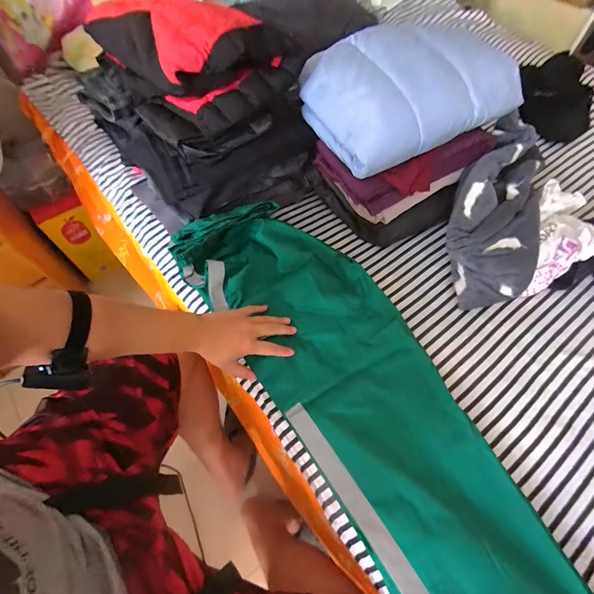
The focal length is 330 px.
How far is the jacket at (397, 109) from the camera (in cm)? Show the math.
Opposite edges: (319, 138), (504, 53)
True size ≈ 38.8 cm
Size in the image = √((504 - 319)² + (138 - 53)²) = 204 px
Distance = focal length × true size / size in the image = 330 × 38.8 / 204 = 62.8 cm
